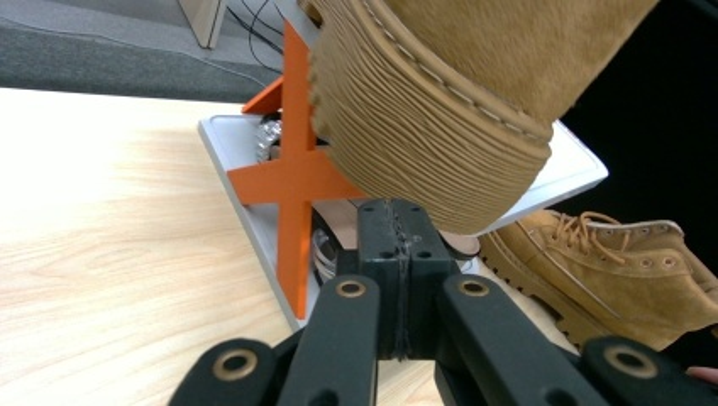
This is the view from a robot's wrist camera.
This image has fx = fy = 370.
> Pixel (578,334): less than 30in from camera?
yes
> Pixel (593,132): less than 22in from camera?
no
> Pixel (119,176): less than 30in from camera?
yes
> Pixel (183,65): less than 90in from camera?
yes
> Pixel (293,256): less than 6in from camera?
no
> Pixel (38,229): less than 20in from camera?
yes
